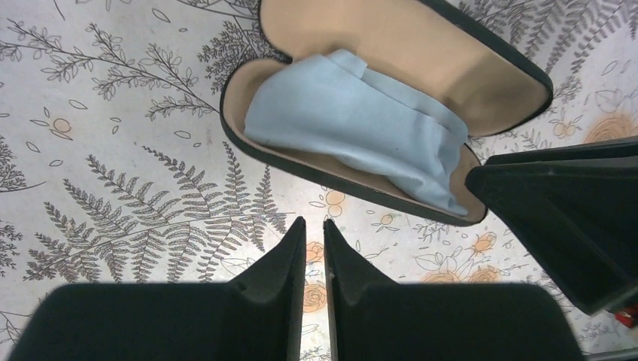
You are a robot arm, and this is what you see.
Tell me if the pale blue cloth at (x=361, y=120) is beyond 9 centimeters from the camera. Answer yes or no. Yes
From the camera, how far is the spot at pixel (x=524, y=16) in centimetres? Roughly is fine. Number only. 19
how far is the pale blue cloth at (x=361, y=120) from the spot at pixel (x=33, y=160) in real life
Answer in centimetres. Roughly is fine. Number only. 17
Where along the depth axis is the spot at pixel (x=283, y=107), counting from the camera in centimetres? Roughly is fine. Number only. 16
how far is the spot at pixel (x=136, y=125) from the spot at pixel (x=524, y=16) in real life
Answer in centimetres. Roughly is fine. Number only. 23
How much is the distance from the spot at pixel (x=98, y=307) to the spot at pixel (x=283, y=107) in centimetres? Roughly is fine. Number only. 13
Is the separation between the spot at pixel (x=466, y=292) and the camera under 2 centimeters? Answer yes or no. No
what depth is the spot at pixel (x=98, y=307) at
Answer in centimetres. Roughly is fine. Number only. 3
